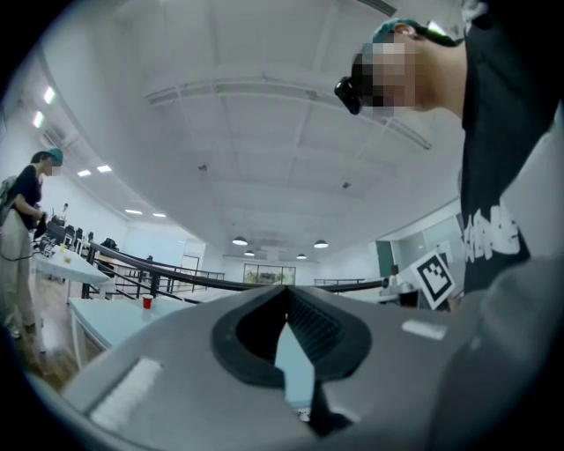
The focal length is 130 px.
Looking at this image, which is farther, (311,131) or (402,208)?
(402,208)

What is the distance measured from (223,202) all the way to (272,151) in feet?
10.897

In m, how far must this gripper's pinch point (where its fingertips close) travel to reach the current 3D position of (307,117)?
3.086

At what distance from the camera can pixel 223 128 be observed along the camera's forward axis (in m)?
2.417

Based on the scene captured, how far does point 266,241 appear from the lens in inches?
321.55

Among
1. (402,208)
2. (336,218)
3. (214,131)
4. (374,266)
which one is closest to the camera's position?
(214,131)

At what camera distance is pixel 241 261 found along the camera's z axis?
780.3cm

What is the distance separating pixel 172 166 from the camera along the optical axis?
2.662 meters

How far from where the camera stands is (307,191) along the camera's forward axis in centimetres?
456.3

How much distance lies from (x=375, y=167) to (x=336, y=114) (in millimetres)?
2051

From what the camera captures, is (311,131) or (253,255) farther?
(253,255)

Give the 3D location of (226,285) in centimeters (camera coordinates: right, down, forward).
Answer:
(-53.0, 57.6, 109.1)

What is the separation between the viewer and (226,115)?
7.085 ft

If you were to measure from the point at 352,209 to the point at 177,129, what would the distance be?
6.485 m

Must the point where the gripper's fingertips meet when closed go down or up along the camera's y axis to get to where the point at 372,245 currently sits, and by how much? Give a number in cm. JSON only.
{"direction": "down", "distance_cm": 89.2}

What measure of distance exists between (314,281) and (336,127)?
24.601ft

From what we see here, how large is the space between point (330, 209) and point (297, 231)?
2432 mm

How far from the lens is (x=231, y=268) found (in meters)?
7.617

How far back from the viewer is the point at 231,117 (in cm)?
223.2

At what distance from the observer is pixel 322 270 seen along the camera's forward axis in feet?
25.619

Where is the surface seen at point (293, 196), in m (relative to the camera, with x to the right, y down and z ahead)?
(0.366, -0.979, 4.906)

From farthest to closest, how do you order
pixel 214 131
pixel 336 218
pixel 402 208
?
pixel 336 218 → pixel 402 208 → pixel 214 131

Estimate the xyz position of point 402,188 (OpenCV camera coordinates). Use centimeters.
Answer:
(348.8, -103.3, 310.0)

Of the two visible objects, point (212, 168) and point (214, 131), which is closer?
point (214, 131)

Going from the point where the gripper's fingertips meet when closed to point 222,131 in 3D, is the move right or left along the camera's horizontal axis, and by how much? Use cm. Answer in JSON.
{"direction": "left", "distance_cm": 139.4}

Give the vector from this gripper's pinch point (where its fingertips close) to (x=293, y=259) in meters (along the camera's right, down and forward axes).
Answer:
(0.533, 2.169, 7.785)

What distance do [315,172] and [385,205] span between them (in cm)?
258.5
